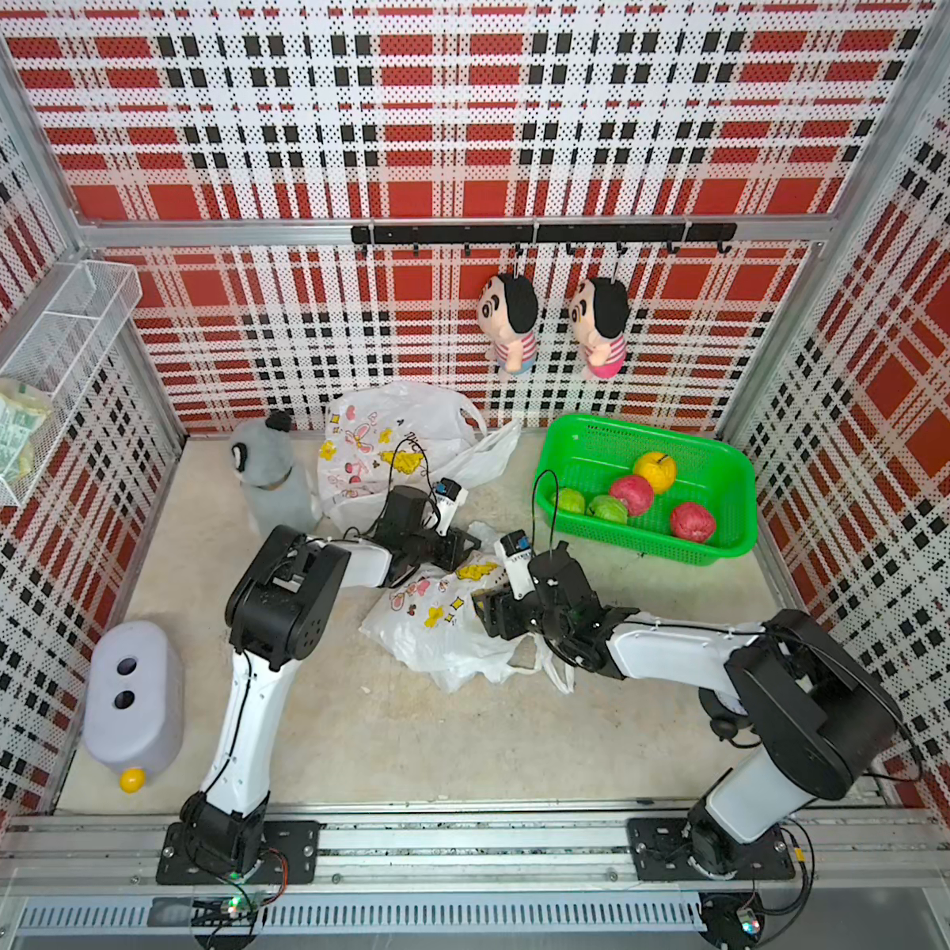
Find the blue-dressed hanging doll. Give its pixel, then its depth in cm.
(508, 305), 92.5 cm
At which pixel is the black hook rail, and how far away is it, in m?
(670, 237), 0.895 m
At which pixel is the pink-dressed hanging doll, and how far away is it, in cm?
(599, 311), 94.0 cm
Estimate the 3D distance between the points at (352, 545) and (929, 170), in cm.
91.3
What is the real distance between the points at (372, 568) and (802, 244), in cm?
87.4
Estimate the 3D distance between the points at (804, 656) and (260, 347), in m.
0.986
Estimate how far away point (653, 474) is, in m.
1.084
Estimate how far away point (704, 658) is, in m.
0.537
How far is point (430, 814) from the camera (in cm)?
79.6
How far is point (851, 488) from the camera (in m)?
0.921
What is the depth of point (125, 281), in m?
0.878
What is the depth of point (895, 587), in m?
0.833
